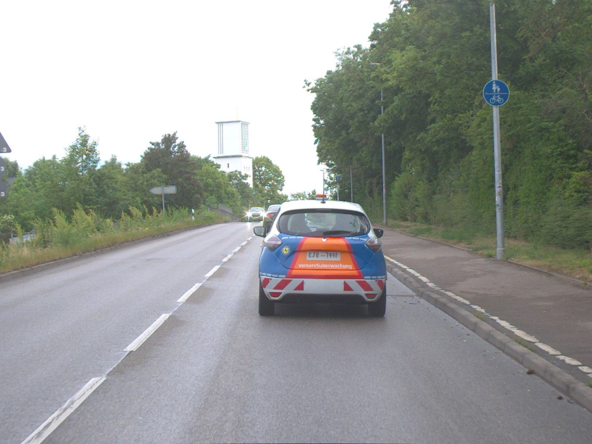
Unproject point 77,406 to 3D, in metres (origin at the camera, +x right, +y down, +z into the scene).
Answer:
(-1.65, 1.39, 9.60)

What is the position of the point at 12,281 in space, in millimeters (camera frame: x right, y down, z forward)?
(-5263, 1096, 23578)

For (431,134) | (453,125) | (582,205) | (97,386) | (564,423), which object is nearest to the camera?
(564,423)

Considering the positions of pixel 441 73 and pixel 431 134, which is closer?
pixel 441 73

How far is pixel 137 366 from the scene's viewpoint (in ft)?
38.9

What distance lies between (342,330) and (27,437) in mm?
7529

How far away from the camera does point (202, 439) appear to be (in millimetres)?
8370

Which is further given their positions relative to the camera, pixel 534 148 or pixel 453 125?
pixel 453 125

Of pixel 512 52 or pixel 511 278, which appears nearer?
pixel 511 278

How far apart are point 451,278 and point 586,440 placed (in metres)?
15.6

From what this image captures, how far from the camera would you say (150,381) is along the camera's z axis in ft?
35.9

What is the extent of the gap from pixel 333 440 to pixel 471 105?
125 feet

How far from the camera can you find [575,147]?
32059 millimetres

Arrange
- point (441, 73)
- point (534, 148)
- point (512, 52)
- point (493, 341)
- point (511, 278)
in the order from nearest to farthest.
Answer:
point (493, 341) < point (511, 278) < point (512, 52) < point (534, 148) < point (441, 73)

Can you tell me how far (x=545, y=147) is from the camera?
33478 millimetres

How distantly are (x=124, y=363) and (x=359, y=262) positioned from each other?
4.52m

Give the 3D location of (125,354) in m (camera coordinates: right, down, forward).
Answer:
(-1.72, 1.32, 12.76)

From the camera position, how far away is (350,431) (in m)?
8.53

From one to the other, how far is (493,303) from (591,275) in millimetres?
4238

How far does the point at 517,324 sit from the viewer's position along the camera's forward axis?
48.9 ft

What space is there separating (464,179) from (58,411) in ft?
140

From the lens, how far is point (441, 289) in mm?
21546

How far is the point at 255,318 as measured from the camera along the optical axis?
16.7 metres
